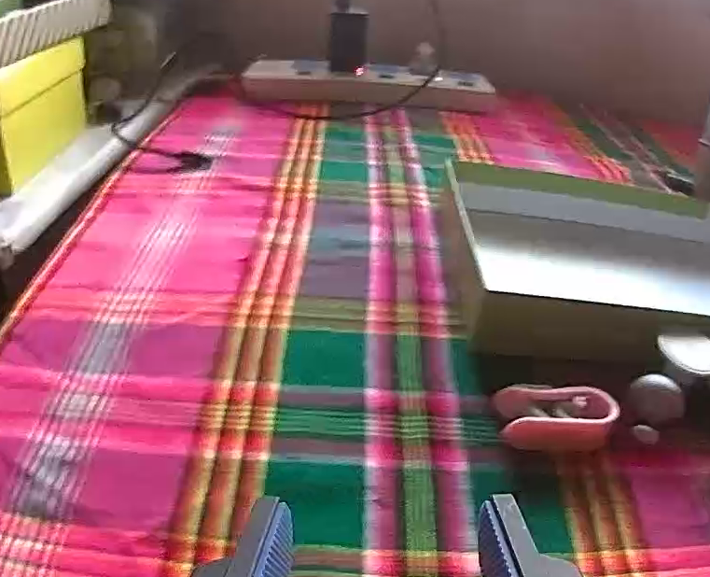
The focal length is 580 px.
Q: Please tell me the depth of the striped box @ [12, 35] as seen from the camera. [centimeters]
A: 33.5 centimeters
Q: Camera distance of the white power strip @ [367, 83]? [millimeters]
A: 557 millimeters
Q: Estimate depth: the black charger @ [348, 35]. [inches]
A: 21.7 inches
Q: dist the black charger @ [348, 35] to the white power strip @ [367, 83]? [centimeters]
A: 5.7 centimeters
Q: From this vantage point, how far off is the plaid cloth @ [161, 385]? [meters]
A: 0.235 meters
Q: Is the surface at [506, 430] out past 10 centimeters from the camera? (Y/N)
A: Y
